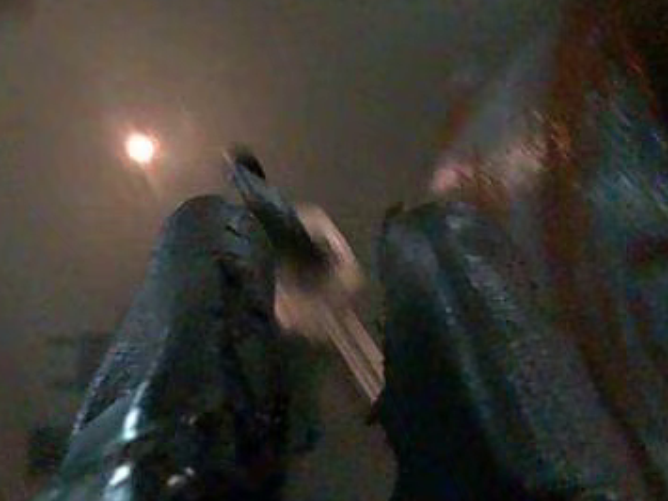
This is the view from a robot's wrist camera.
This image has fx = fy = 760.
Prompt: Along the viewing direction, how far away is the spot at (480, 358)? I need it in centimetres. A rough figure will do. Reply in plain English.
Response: The spot at (480, 358) is at a depth of 7cm.

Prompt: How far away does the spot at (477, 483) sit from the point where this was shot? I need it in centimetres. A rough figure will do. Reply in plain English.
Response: From the lens, the spot at (477, 483) is about 7cm away.

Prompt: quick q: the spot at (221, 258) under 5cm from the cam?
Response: no

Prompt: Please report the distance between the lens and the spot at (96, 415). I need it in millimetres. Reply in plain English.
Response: Looking through the camera, the spot at (96, 415) is about 65mm away.

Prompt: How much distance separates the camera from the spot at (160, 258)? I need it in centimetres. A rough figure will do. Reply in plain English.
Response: The spot at (160, 258) lies at roughly 8cm from the camera.

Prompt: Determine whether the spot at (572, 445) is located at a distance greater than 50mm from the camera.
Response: yes

